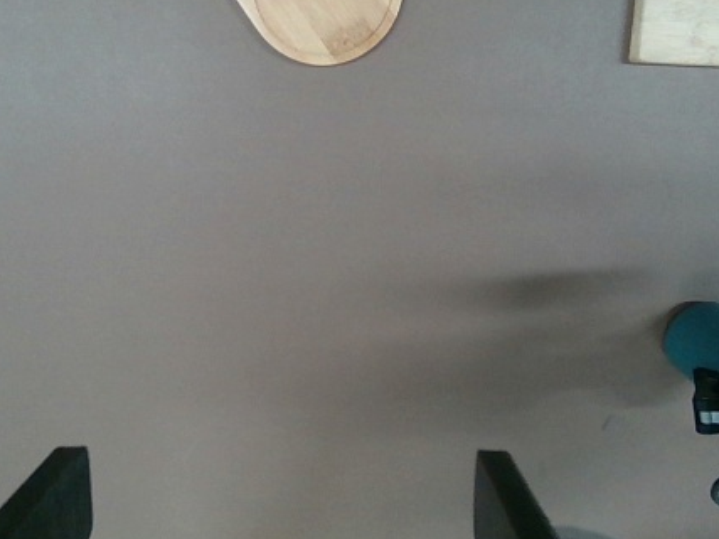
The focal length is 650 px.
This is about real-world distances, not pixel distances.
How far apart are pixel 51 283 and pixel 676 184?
0.594 m

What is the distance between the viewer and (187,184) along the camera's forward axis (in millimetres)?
583

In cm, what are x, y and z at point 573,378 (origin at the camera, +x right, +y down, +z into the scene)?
(21.2, 10.7, 66.6)

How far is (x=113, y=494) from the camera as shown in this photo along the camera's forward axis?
0.648 metres

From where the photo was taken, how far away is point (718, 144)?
623mm

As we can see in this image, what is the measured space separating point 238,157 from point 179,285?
13.2cm

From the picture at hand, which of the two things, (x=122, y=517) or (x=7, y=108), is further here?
(x=122, y=517)

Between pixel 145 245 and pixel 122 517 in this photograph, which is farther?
pixel 122 517

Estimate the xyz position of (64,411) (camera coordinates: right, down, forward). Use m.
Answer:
(-0.286, 0.138, 0.622)

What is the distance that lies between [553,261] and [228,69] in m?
0.351

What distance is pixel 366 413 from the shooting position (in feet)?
2.143

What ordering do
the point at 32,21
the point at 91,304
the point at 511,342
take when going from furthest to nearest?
1. the point at 511,342
2. the point at 91,304
3. the point at 32,21

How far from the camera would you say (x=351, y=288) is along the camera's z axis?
2.039ft

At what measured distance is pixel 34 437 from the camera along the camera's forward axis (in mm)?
625

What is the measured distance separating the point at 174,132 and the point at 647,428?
55.2cm

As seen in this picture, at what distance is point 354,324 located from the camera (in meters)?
0.630

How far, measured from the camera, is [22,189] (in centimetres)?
56.8

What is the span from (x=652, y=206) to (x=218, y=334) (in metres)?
0.431

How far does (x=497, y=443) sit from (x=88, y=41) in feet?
1.786

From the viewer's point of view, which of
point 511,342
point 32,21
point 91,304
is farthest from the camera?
point 511,342

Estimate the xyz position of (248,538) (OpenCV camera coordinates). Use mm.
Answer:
(-115, 275, 674)

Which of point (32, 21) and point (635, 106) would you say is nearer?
point (32, 21)

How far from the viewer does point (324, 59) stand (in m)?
0.559
